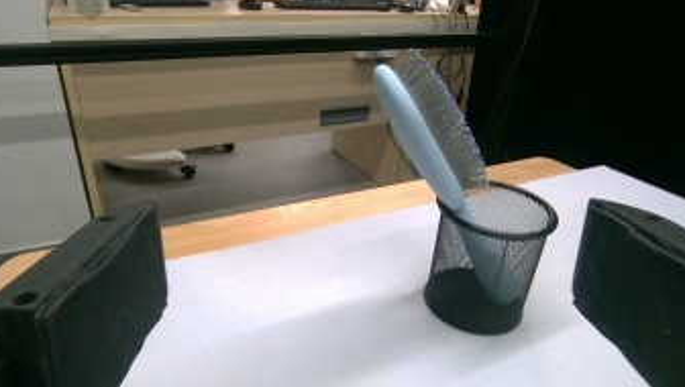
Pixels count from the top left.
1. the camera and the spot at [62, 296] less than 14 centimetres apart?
Yes
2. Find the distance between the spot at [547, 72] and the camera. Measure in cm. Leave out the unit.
152.5
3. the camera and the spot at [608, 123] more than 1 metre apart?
Yes
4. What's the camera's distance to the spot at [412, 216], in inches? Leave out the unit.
20.7
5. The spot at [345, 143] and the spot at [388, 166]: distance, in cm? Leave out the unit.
36.9
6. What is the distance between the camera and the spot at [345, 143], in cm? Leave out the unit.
222.3
